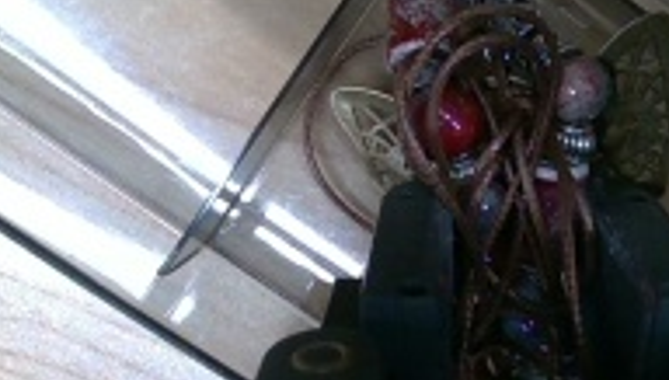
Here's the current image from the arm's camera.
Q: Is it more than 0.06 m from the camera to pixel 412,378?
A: yes
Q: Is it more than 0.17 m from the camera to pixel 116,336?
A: no
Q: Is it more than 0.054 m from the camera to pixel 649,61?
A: yes
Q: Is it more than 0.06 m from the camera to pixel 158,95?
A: yes
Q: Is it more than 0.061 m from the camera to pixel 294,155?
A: yes
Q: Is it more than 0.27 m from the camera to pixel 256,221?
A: no
